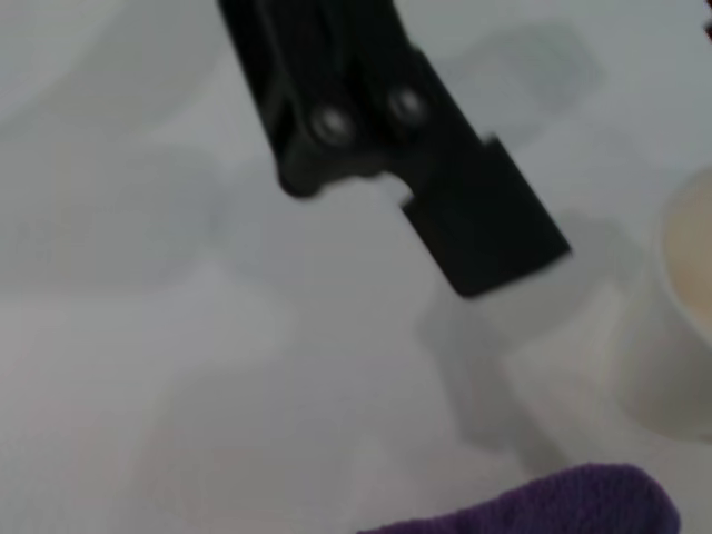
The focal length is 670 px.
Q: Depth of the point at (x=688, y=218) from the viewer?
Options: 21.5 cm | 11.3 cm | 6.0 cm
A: 21.5 cm
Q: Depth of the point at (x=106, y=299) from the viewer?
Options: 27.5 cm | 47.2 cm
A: 27.5 cm
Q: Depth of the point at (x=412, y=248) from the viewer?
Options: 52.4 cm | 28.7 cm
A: 28.7 cm
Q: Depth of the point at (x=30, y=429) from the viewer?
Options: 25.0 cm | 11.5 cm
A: 25.0 cm
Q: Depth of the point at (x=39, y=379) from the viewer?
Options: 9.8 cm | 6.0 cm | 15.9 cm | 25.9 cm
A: 25.9 cm
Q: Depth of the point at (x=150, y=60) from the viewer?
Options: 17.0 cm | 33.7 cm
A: 33.7 cm
